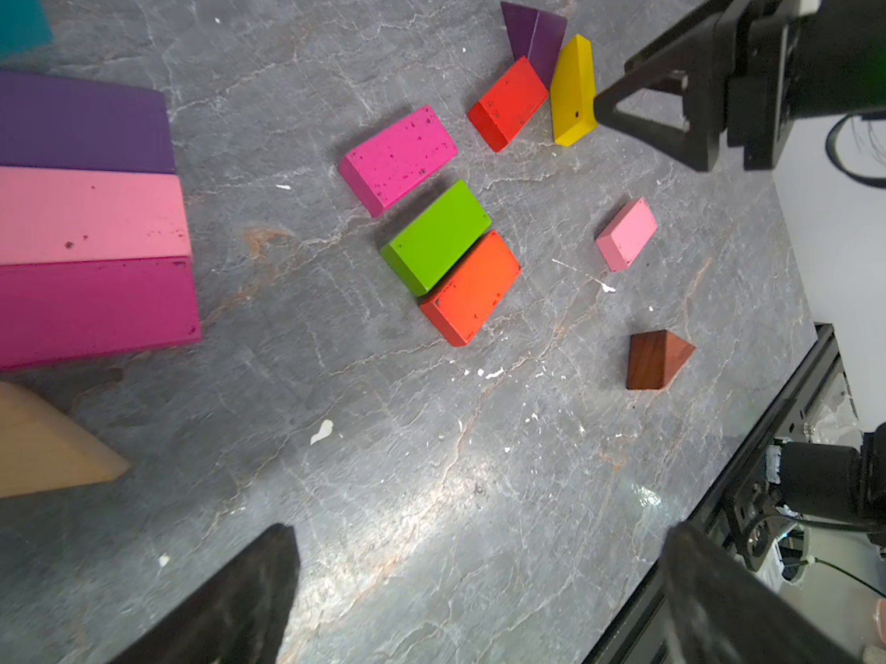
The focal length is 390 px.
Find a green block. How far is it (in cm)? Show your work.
Position in the image: (429, 247)
Opposite edges: (419, 216), (458, 259)
Size in pixels = √((458 − 419)² + (259 − 216)²) = 58 px
Actual size ≈ 2.8 cm
Depth = focal length × actual size ÷ size in pixels = 390 × 2.8 ÷ 58 = 18.8 cm
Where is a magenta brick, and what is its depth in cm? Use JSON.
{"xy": [401, 157], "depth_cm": 19.7}
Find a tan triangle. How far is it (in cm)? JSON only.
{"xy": [28, 453], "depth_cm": 10.4}
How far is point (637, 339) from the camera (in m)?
0.300
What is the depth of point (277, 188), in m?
0.176
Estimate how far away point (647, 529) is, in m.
0.286
